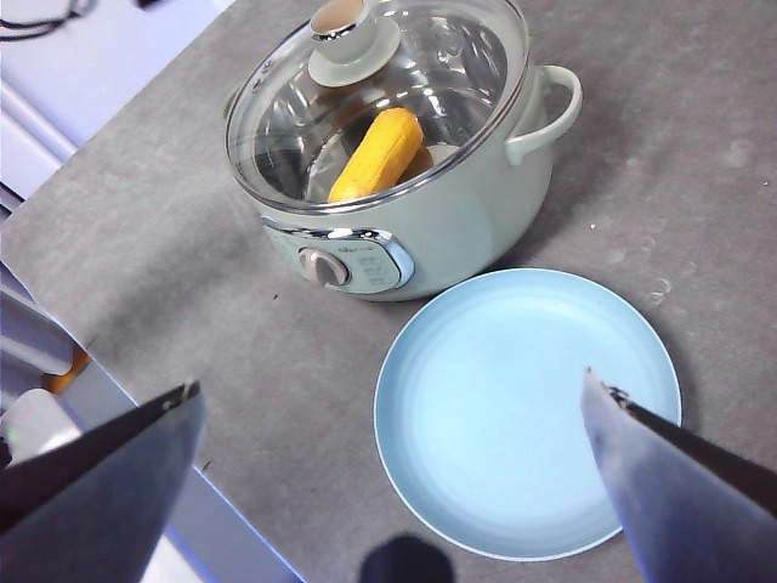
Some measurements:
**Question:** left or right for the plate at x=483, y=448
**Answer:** Right

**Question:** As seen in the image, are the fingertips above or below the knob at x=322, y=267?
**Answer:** Below

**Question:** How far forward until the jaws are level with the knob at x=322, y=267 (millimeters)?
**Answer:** 258 mm

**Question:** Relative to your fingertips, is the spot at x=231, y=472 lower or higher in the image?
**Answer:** Lower

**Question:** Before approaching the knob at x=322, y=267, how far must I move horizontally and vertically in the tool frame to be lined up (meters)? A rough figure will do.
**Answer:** Left by 0.05 m, down by 0.06 m

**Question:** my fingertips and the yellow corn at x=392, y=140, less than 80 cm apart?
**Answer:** Yes

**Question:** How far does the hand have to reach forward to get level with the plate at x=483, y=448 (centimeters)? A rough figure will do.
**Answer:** 19 cm

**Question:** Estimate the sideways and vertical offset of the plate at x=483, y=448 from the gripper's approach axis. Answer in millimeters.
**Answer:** Right by 59 mm, down by 163 mm

